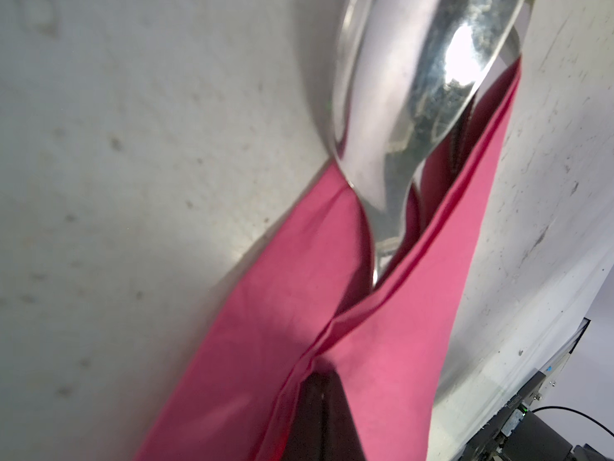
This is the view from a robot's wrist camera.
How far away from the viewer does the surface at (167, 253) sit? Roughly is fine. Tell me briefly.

The camera is 6 centimeters from the surface at (167, 253).

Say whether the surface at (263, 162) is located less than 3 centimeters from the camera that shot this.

Nope

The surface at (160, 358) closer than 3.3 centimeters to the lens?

Nope

